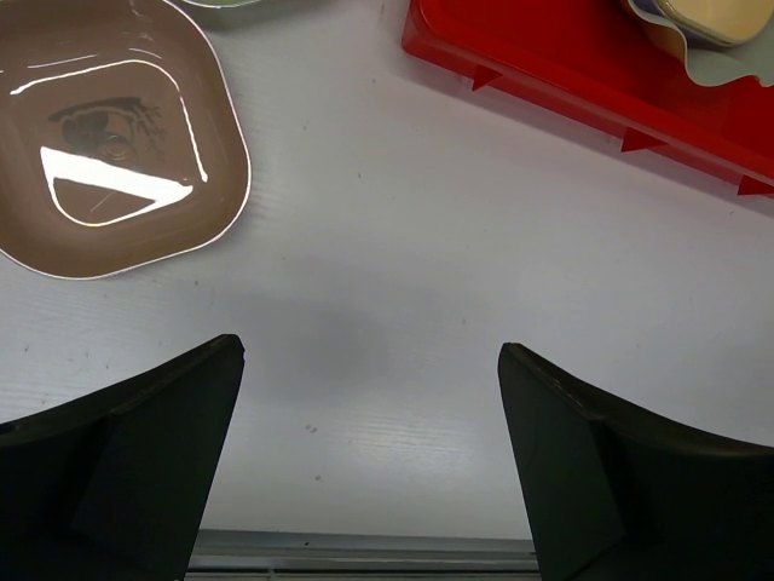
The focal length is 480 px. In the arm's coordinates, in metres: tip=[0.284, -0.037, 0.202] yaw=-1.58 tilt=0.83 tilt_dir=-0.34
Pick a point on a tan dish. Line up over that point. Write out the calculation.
Tan dish: at (125, 160)
Going straight down, the gripper lands at: (287, 288)
Error right in the picture ≈ -0.097 m
Error up in the picture ≈ 0.080 m
Picture right, in the arm's axes = (cos(yaw), sin(yaw)) = (cos(-1.58), sin(-1.58)) = (-0.009, -1.000)
Picture up, in the arm's axes = (-sin(yaw), cos(yaw)) = (1.000, -0.009)
Move = error right × picture right + error up × picture up = -0.097 × (-0.009, -1.000) + 0.080 × (1.000, -0.009) = (0.081, 0.096) m
New position = tip + move = (0.284, -0.037) + (0.081, 0.096) = (0.365, 0.059) m
Distance to move = √(0.081² + 0.096²) = 0.126 m
Lined up before the move (within 0.02 m)? 0.126 ≥ 0.02, so no
